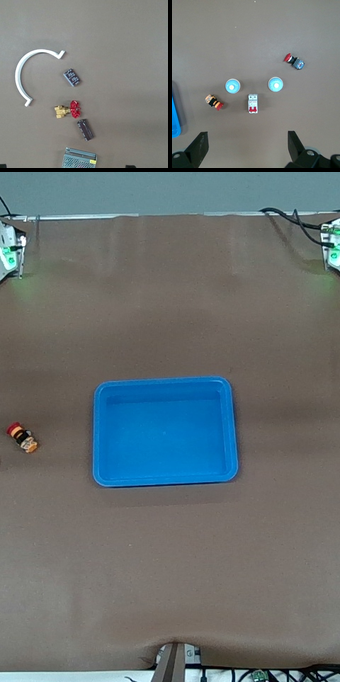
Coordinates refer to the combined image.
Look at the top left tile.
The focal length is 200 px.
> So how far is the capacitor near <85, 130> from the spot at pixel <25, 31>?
The actual distance between the capacitor near <85, 130> and the spot at pixel <25, 31> is close to 34.1 cm.
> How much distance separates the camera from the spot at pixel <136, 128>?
Seen from the camera, the spot at pixel <136, 128> lies at a depth of 61.0 cm.
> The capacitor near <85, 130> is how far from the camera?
The depth at the capacitor near <85, 130> is 59.1 cm.
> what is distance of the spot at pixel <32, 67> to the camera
The distance from the camera to the spot at pixel <32, 67> is 60.5 cm.
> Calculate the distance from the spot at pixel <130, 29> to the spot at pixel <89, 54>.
The segment joining the spot at pixel <130, 29> and the spot at pixel <89, 54> has a length of 13.8 cm.
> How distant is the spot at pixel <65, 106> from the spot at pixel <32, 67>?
The distance from the spot at pixel <32, 67> to the spot at pixel <65, 106> is 15.5 cm.
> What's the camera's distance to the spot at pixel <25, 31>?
Seen from the camera, the spot at pixel <25, 31> lies at a depth of 59.8 cm.
